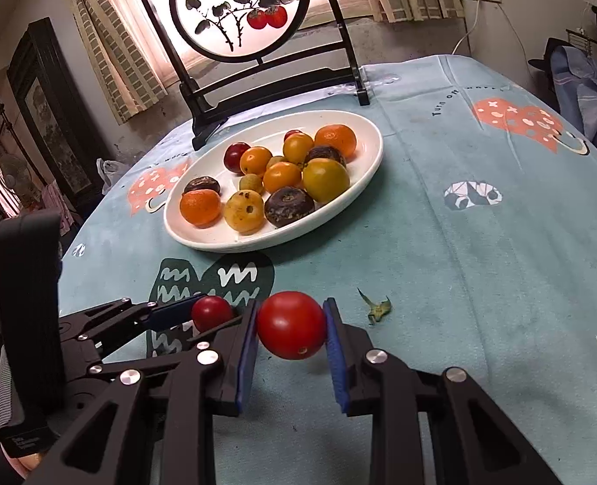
**Question:** Depth-wise, which is further back, point x=118, y=86 or point x=472, y=186? Answer in JSON.
**Answer:** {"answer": "point x=118, y=86"}

**Question:** Camera-to-point x=332, y=460 range, in centimeters? Answer in JSON.
**Answer:** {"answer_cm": 10.5}

**Question:** Quick one: depth of point x=320, y=124, in centimeters? Answer in JSON.
**Answer:** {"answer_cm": 33.8}

**Question:** Calculate the distance from point x=304, y=400 to point x=118, y=86. Measure in centimeters. Answer in JSON.
**Answer:** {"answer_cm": 131.9}

**Question:** Estimate the camera's range to point x=501, y=320. Measure in centimeters. Answer in JSON.
**Answer:** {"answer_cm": 11.8}

